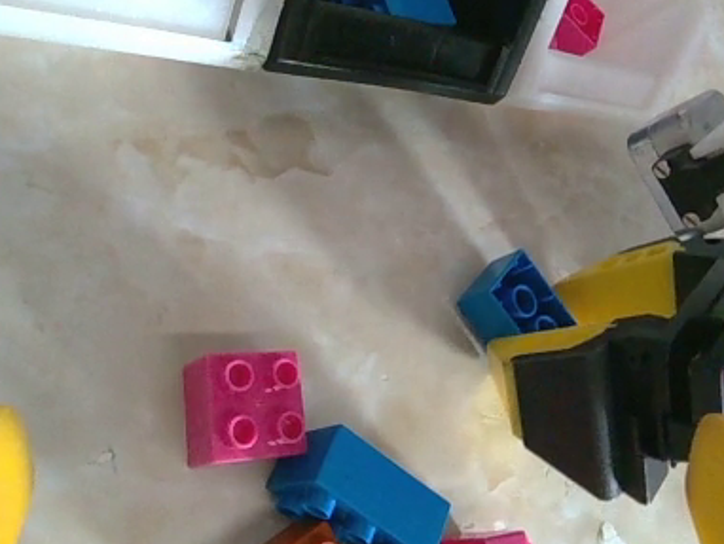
Across the image, toward the pink brick near (241, 397), which way does the blue lego near (385, 512) need to go? Left or right?
Left
Does the pink brick near (241, 397) measure less than 60 mm in width? Reply YES or NO.
YES
In this photo, would you say the blue lego near (385, 512) is down or up from the pink brick near (241, 397)?
Down
